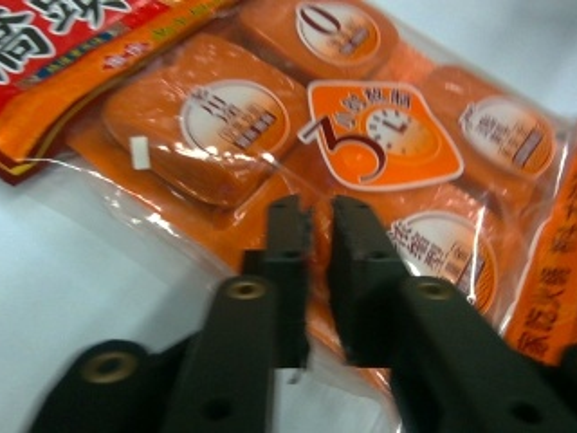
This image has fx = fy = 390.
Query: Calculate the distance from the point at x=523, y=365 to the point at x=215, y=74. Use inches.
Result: 4.9 in
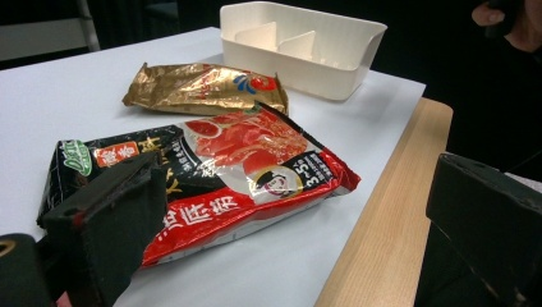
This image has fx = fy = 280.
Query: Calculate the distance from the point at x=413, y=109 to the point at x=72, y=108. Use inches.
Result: 17.9 in
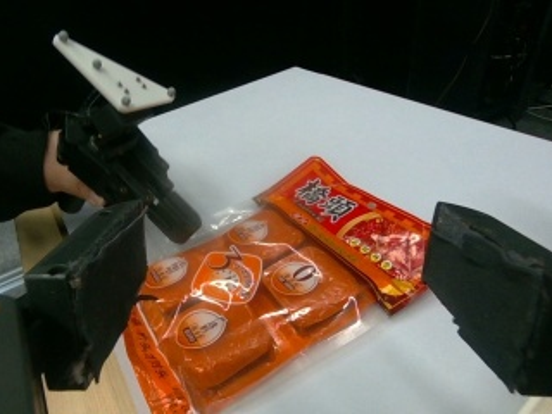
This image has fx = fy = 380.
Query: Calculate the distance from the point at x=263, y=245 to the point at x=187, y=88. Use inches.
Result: 42.9 in
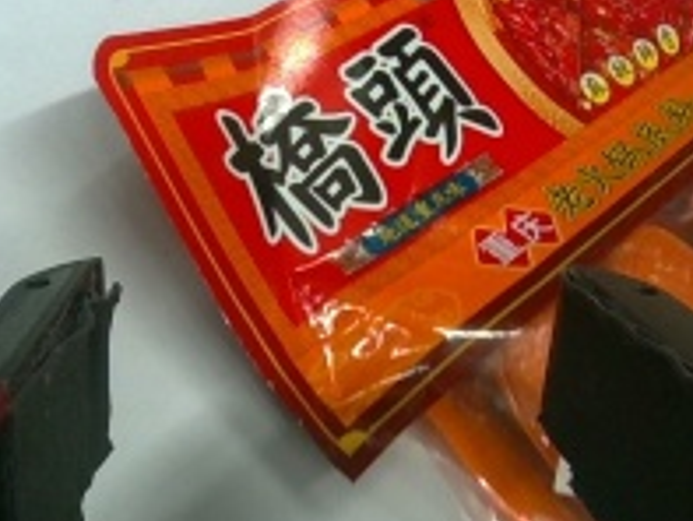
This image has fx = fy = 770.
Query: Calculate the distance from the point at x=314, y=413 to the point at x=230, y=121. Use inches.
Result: 2.3 in
